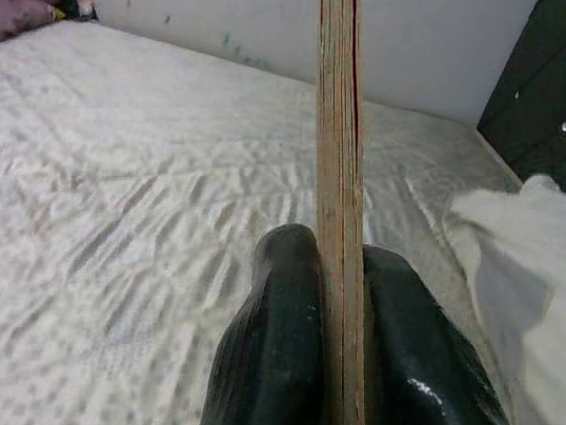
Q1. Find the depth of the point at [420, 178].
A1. 94.4 centimetres.

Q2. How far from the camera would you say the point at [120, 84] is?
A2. 99.2 centimetres.

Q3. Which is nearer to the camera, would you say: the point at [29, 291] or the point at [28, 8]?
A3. The point at [29, 291].

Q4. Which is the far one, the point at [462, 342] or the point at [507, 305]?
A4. The point at [507, 305].

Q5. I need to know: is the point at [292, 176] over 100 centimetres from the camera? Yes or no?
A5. No.

